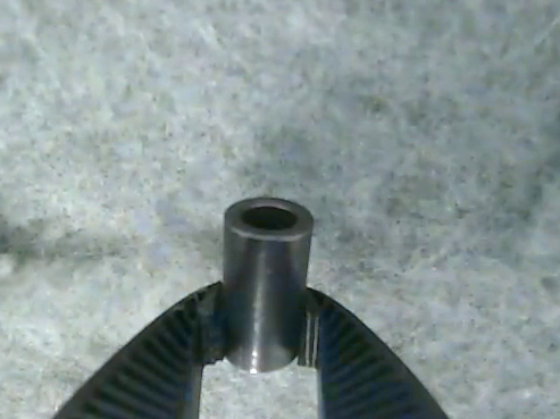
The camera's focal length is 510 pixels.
the dull black metal sleeve at pixel column 268, row 276 depth estimate = 0.107 metres
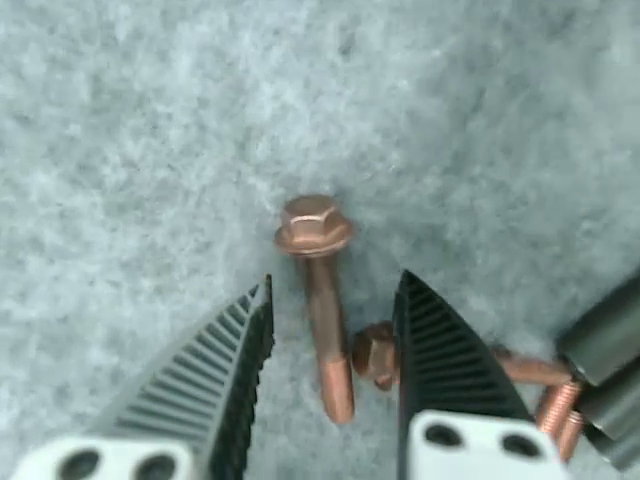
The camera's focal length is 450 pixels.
the copper bolt at pixel column 322, row 311 depth estimate = 0.130 metres
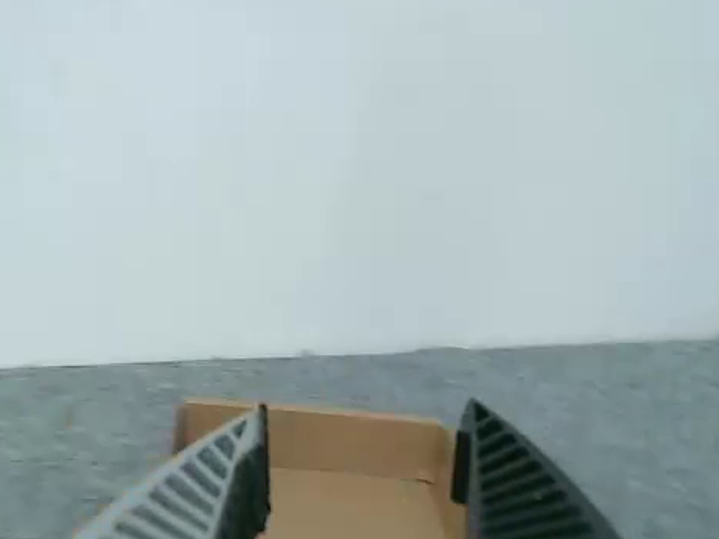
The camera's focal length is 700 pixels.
pixel column 328, row 365 depth estimate = 0.510 metres
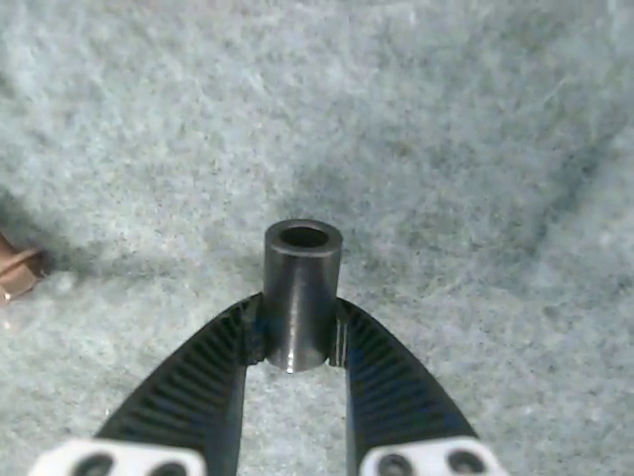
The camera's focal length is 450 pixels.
the black sleeve at pixel column 302, row 288 depth estimate = 0.107 metres
